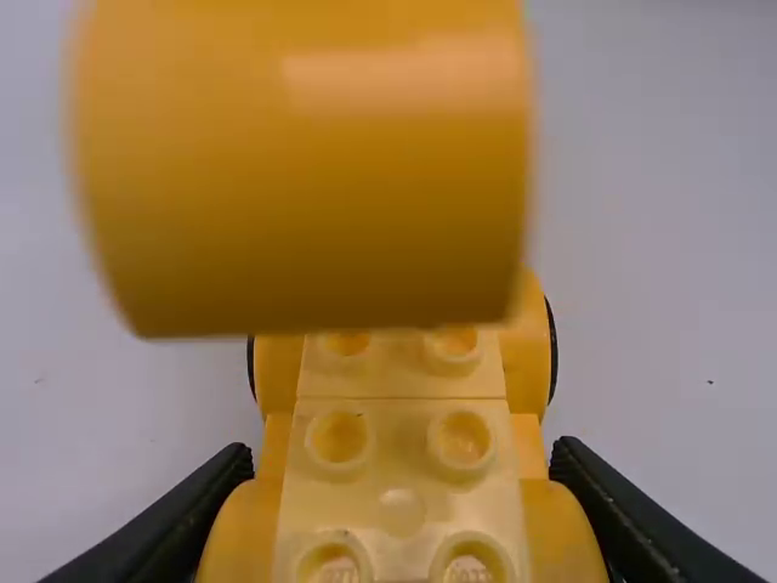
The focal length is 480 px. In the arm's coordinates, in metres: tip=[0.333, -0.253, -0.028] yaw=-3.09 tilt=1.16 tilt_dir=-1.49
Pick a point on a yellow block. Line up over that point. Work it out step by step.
Yellow block: at (293, 164)
Spot straight below the gripper: (401, 468)
Gap right in the image ~ -0.002 m
Gap up in the image ~ -0.006 m (measured parallel to the ground, though from here the point appears above the landing spot)
Image right, in the arm's axes = (cos(yaw), sin(yaw)) = (cos(-3.09), sin(-3.09)) = (-0.999, -0.052)
Image up, in the arm's axes = (-sin(yaw), cos(yaw)) = (0.052, -0.999)
Move = gap right * image right + gap up * image up = -0.002 * (-0.999, -0.052) + (-0.006) * (0.052, -0.999) = (0.002, 0.006) m
Target = tip + move = (0.333, -0.253) + (0.002, 0.006) = (0.335, -0.247) m
Length of the move = sqrt(0.002**2 + 0.006**2) = 0.006 m
Lined up to begin with (within 0.02 m)? 0.006 < 0.02, so yes
